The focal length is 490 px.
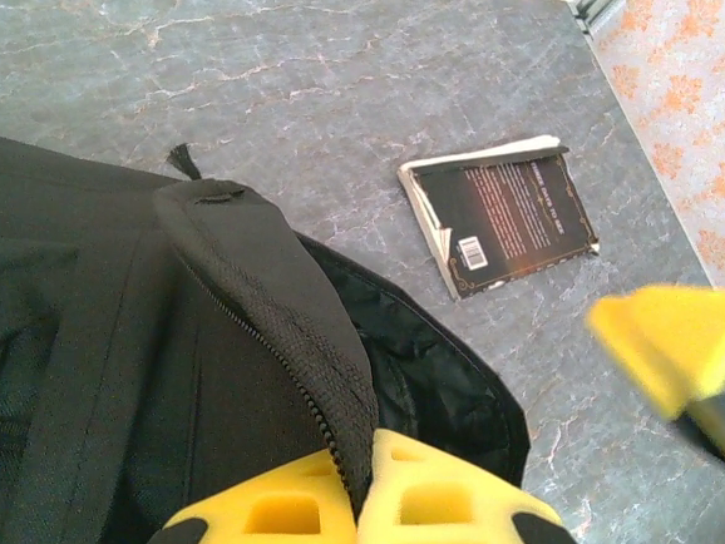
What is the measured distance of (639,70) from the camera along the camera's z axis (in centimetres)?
74.0

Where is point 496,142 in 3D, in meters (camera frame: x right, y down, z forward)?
(0.155, -0.150, 0.574)

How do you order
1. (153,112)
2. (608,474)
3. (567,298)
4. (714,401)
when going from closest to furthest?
(714,401) → (153,112) → (608,474) → (567,298)

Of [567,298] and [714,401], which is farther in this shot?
[567,298]

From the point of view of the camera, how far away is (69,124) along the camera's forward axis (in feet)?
1.32

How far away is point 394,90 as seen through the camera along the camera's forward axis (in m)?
0.55

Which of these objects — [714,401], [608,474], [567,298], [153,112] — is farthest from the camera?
[567,298]

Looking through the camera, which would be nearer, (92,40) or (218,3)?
(92,40)

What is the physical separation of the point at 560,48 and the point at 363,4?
294mm

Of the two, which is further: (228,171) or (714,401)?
(228,171)

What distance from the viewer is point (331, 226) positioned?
457mm

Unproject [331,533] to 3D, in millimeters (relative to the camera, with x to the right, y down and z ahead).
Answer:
(-4, 33, 62)

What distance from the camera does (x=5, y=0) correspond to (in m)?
0.42

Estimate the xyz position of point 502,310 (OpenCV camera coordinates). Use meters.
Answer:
(0.139, 0.038, 0.493)

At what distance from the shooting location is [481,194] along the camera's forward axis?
514mm

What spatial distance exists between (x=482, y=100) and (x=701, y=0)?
13.59 inches

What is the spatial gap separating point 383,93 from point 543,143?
192mm

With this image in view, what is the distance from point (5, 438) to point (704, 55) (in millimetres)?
848

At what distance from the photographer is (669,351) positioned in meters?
0.15

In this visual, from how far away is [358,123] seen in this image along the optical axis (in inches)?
20.10

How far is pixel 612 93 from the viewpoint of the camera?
2.269ft

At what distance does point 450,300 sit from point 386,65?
0.28 meters

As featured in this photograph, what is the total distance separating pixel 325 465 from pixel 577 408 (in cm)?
46.9
